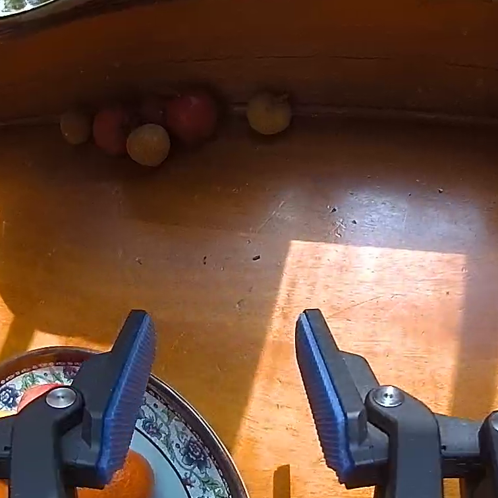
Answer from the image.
- Is the red fruit at (192, 113) more than 1 cm in width? Return a boolean.
- True
- If someone slid the red fruit at (192, 113) over to the patterned plate at (199, 488), would it travel up or down in the frame?
- Down.
- Taking the red fruit at (192, 113) as the reference, is the patterned plate at (199, 488) farther or closer from the camera's point of view?
- Closer.
